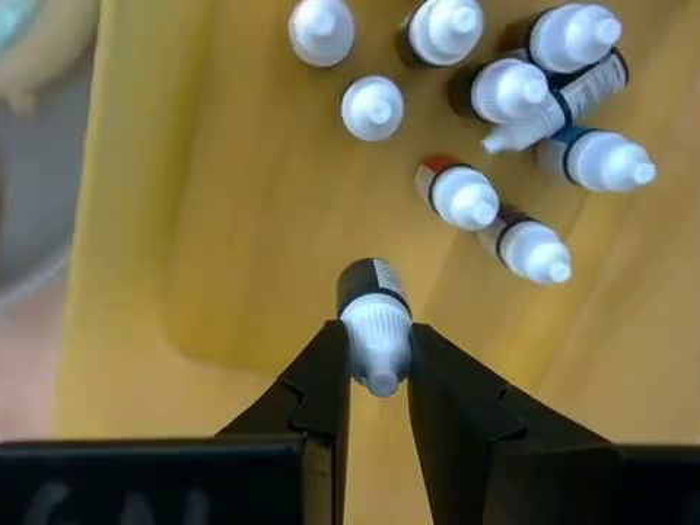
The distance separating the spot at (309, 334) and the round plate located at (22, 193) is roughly 4.5 inches.
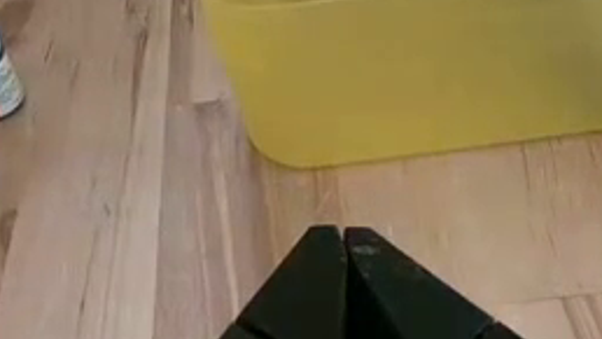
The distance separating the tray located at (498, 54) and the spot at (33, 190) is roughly 5.7 inches.
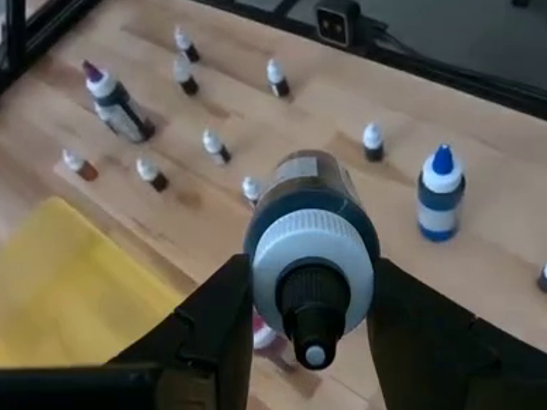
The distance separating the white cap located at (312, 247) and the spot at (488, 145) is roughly 15.5 inches.
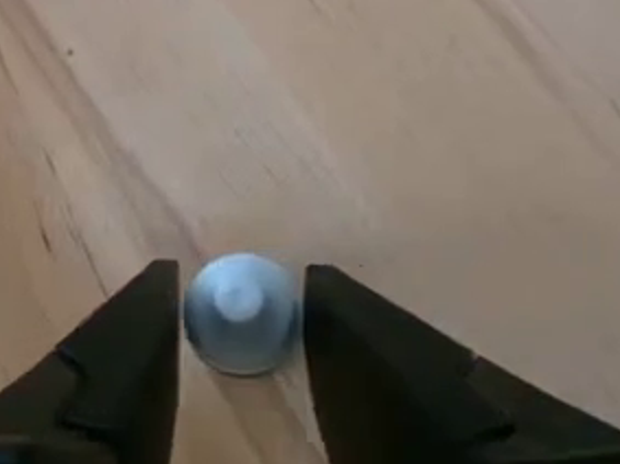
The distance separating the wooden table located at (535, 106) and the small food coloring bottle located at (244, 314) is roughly 3.3 inches.
